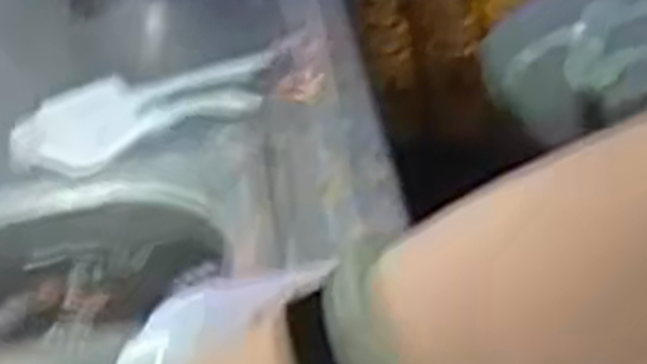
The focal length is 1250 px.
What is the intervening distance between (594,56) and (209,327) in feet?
2.727

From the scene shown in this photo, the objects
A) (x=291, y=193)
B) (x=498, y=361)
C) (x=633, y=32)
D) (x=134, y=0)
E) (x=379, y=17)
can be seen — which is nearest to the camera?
(x=498, y=361)

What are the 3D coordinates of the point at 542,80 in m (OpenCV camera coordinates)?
(0.259, -0.120, 1.477)

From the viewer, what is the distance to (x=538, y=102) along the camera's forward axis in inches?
59.63

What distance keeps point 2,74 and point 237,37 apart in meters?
0.279

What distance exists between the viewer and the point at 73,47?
51.76 inches

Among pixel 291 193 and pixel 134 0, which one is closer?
pixel 291 193

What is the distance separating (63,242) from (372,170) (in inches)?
8.37

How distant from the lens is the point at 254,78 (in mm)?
957

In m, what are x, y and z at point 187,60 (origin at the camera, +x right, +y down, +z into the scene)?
(-0.140, -0.126, 1.289)

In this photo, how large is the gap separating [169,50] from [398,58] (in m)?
0.940

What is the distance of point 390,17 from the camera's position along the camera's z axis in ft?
7.329

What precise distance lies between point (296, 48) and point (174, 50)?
34.2 cm

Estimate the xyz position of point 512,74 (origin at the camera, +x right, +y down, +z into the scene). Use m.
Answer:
(0.225, -0.127, 1.480)

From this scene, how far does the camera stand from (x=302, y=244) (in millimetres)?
734

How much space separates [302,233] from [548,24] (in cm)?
93.2

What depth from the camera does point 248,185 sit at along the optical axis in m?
0.792

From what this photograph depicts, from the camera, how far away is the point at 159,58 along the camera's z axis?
1301 millimetres

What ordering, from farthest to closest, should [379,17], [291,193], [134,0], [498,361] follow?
[379,17] > [134,0] > [291,193] > [498,361]

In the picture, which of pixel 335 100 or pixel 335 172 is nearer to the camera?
pixel 335 172

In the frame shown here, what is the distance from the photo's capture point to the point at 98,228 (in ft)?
2.669

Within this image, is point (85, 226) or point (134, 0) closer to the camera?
point (85, 226)

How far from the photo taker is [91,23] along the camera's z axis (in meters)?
1.267
